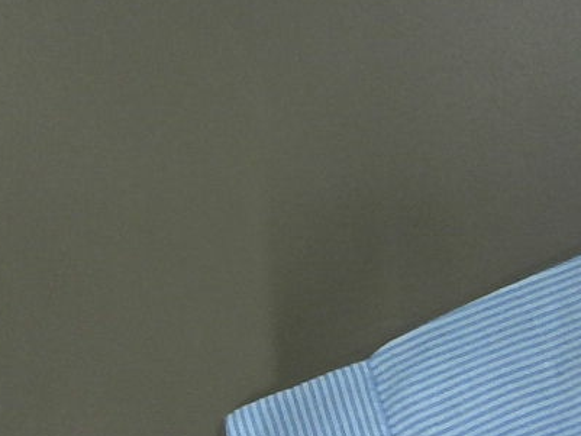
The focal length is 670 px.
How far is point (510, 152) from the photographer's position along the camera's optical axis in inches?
8.08

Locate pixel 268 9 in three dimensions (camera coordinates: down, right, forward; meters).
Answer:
(-0.062, -0.006, 0.200)

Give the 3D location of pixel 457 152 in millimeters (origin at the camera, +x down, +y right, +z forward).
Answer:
(-20, 50, 203)

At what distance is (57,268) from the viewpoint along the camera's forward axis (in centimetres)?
18.6

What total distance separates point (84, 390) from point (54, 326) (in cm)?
1.9

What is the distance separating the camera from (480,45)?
0.207m

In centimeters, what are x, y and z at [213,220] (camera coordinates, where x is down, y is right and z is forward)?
(0.1, -2.2, 19.3)

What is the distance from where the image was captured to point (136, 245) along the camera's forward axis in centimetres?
19.0

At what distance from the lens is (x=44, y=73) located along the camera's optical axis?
0.191 metres

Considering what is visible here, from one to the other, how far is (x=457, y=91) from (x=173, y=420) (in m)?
0.127

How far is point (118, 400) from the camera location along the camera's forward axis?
18.5cm

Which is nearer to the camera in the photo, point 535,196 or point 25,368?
point 25,368

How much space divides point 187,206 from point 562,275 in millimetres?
113

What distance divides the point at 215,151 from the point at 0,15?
0.232ft

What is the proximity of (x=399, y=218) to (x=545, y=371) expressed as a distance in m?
0.062

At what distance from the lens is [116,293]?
188 millimetres

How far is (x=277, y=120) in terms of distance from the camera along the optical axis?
19.8 centimetres

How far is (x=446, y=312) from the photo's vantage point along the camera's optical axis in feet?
0.651

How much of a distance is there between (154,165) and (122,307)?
0.041m
